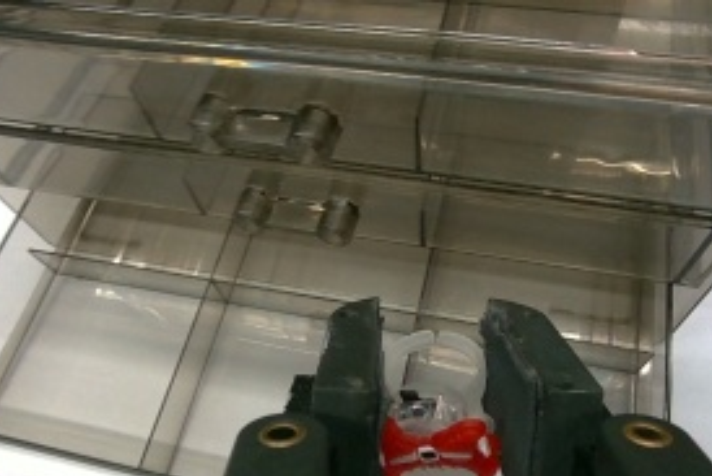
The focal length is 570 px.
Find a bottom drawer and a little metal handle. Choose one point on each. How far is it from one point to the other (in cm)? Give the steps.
Bottom drawer: at (136, 336), depth ≈ 20.6 cm
Little metal handle: at (281, 136), depth ≈ 13.1 cm
Offset in the image plane ≈ 8.4 cm
Depth offset = 20.6 − 13.1 = 7.5 cm
Total distance = √(offset in the image plane² + depth offset²) = √(8.4² + 7.5²) = 11.3 cm
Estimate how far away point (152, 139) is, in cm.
15.3
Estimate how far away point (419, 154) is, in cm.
13.5
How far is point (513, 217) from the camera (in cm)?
14.7
